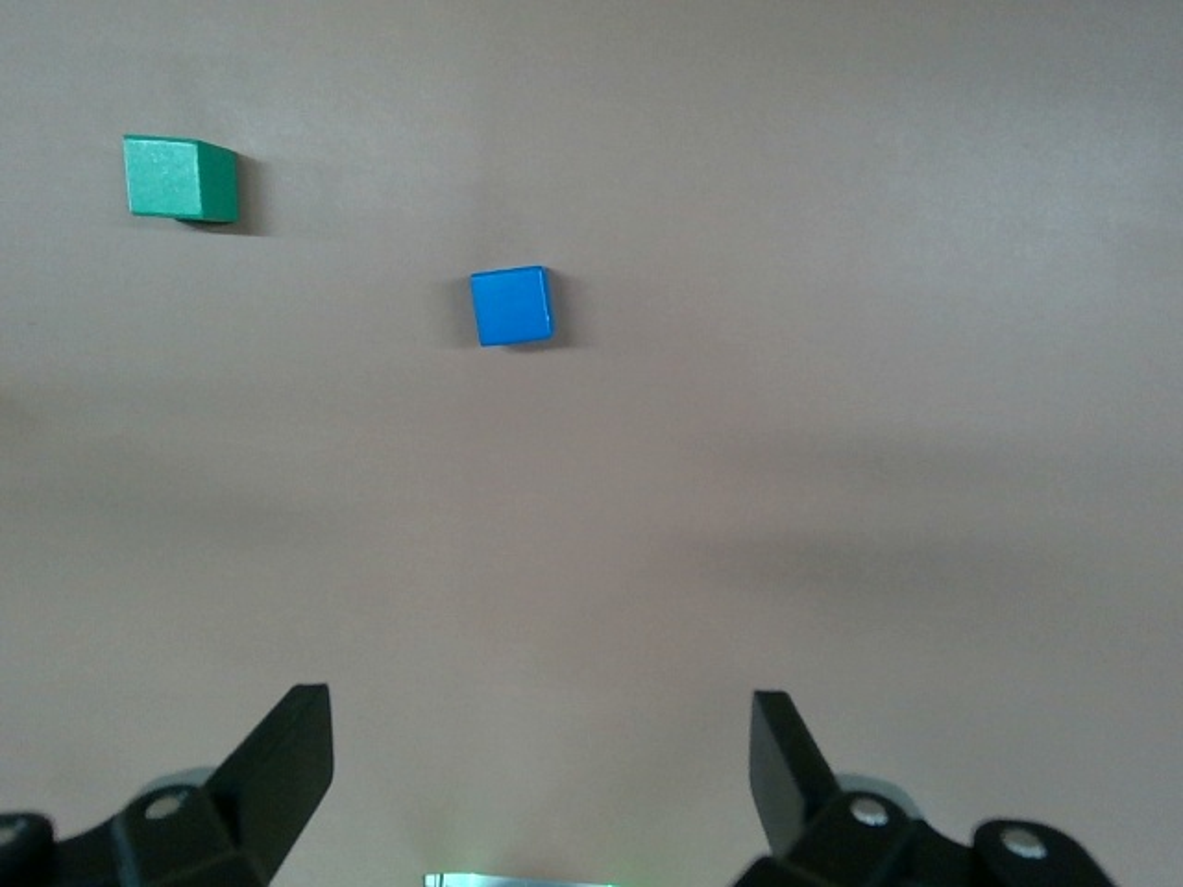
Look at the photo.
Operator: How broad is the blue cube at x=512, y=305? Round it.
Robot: approx. 0.05 m
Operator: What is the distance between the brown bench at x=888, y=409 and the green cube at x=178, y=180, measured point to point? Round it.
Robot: approx. 0.53 m
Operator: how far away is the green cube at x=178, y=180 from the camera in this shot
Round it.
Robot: approx. 0.46 m
